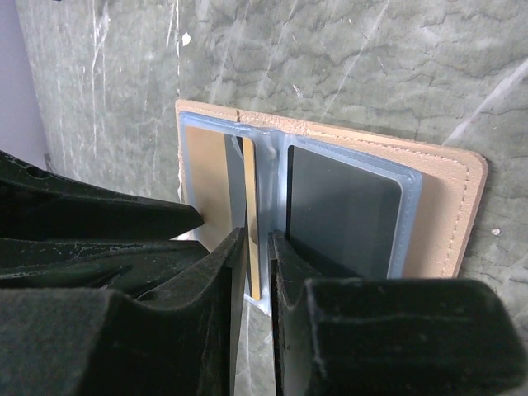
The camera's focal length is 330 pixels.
Distance from the claw tips to the card holder at (242, 157) is estimated at 3.6 centimeters.
